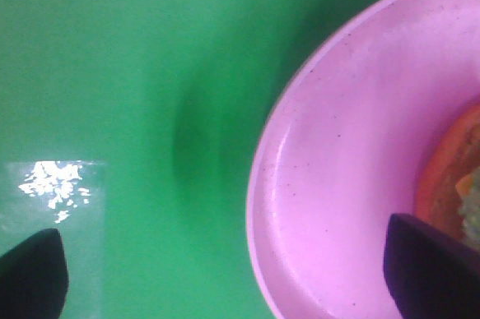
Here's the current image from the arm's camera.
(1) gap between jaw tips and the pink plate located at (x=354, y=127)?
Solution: around 0.10 m
